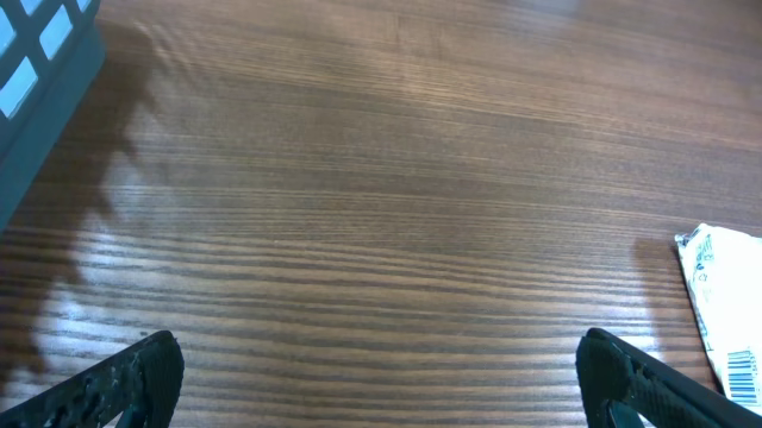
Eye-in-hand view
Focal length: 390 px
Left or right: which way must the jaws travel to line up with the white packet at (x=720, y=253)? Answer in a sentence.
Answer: Aligning the TCP with the white packet at (x=720, y=253) requires a shift to the right.
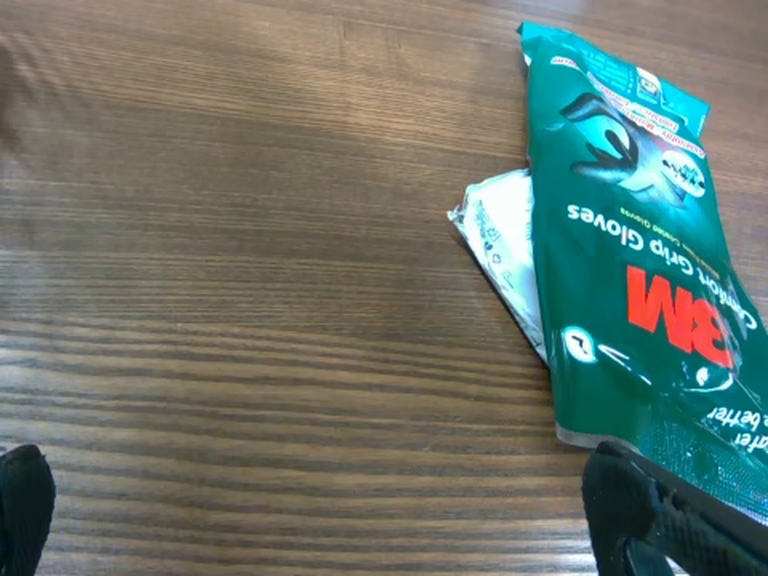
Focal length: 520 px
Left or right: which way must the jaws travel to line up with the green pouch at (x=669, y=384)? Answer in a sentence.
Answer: Aligning the TCP with the green pouch at (x=669, y=384) requires a shift to the right.
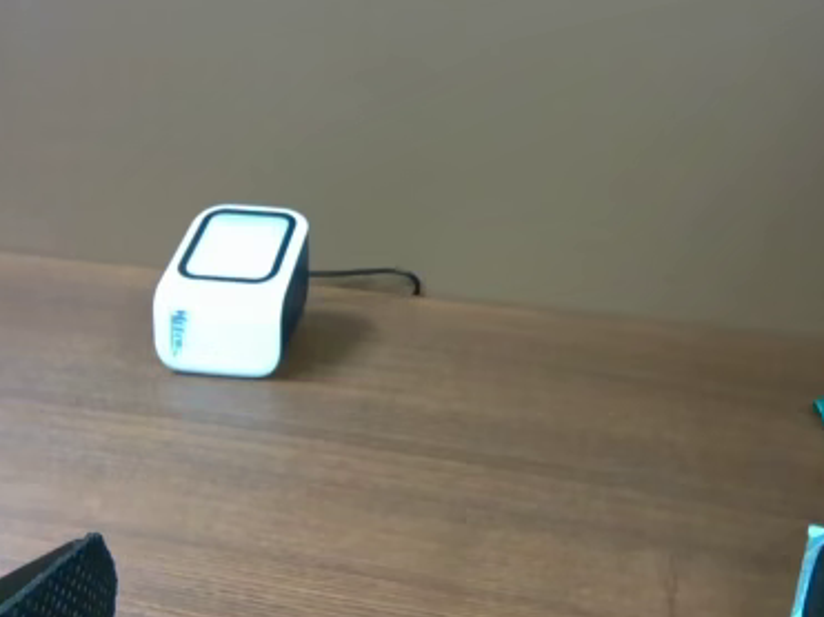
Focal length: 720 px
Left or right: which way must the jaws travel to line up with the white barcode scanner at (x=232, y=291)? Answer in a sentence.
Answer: Aligning the TCP with the white barcode scanner at (x=232, y=291) requires a shift to the left.
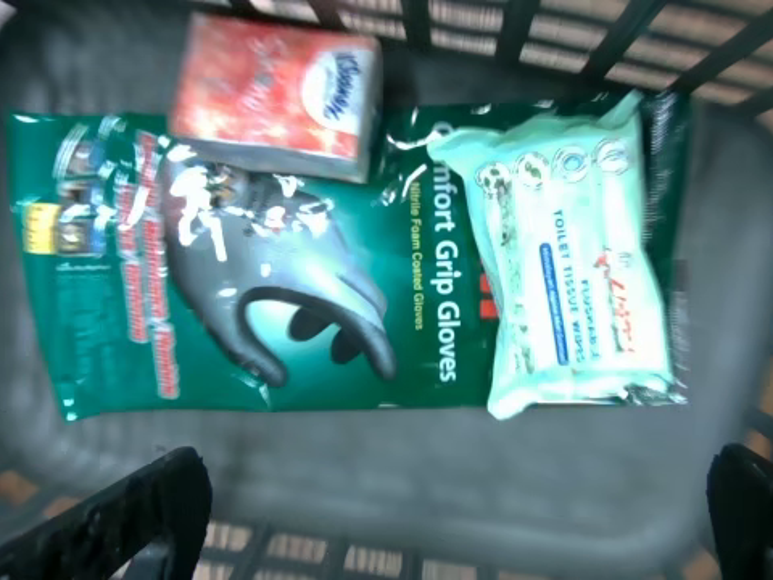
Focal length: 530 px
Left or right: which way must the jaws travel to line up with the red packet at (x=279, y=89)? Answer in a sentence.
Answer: Aligning the TCP with the red packet at (x=279, y=89) requires a shift to the left.
